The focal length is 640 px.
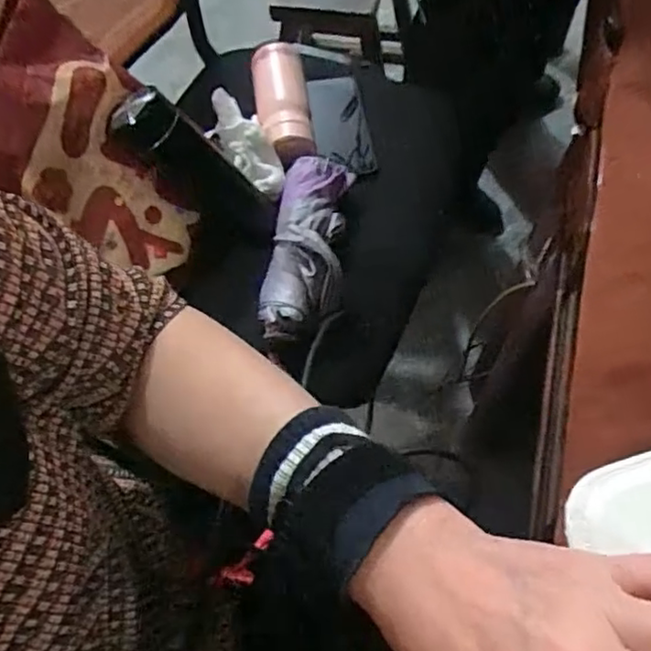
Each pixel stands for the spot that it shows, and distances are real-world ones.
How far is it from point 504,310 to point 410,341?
0.573 ft

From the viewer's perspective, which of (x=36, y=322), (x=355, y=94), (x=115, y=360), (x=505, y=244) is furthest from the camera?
(x=505, y=244)

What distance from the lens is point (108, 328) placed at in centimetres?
31.8

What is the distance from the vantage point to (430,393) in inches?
43.69

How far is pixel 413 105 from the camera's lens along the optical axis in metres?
0.996

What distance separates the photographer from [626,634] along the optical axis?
0.215 metres

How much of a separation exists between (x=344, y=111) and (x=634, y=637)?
0.892 metres

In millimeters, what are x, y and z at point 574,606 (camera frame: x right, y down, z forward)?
(87, 99, 225)

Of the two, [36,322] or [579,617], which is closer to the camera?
[579,617]

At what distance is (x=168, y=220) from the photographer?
0.696 meters

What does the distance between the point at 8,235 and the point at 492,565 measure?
0.238 m

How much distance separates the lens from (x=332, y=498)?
0.288 m

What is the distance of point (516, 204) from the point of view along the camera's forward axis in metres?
1.251

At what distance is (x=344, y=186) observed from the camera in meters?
0.738

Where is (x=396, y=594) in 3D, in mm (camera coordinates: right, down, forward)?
(28, 105, 251)

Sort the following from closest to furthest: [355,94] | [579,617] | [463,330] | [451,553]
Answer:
[579,617] < [451,553] < [355,94] < [463,330]

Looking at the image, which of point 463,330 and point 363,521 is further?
point 463,330

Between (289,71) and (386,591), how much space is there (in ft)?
2.357

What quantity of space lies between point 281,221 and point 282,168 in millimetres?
86

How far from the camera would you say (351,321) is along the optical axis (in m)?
0.725

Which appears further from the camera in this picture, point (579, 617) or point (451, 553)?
point (451, 553)

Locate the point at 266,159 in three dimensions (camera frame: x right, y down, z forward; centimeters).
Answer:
(-7.0, -19.8, 76.7)

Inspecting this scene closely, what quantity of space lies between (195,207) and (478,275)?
0.480m
